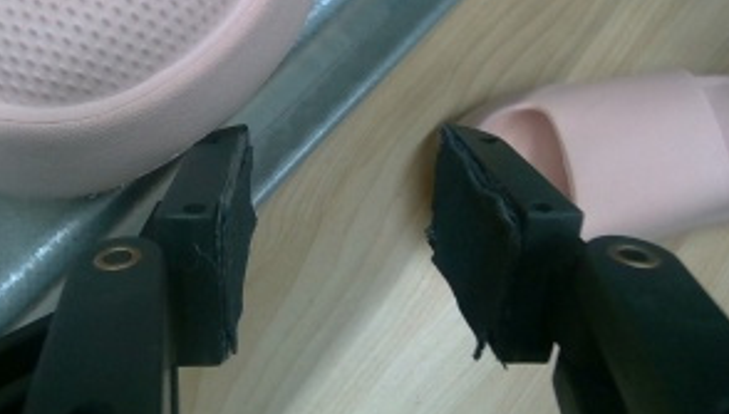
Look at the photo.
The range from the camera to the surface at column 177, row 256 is 76 millimetres.
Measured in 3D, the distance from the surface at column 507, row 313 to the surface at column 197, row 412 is 227 millimetres.
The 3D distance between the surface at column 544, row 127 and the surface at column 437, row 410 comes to 163 millimetres.
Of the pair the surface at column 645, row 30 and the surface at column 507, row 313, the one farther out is the surface at column 645, row 30.
